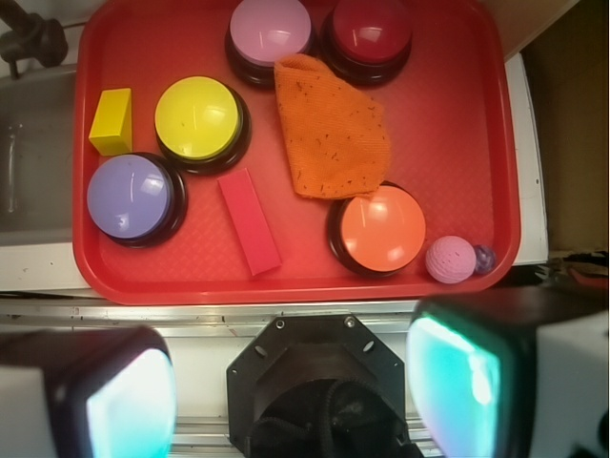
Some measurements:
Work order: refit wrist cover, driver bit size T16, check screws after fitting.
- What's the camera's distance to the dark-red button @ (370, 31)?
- ~10.5 inches
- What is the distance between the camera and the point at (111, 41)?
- ~11.7 inches
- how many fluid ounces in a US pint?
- There are 16 US fluid ounces in a US pint.
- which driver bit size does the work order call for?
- Size T16
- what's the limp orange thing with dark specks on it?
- It's a folded piece of orange cloth.
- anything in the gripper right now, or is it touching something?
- The gripper looks empty, with nothing held between its fingers.
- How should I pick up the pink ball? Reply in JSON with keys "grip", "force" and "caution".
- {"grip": "pinch from both sides across the middle", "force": "light", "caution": "it may roll, so close slowly and avoid bumping the tray rim"}
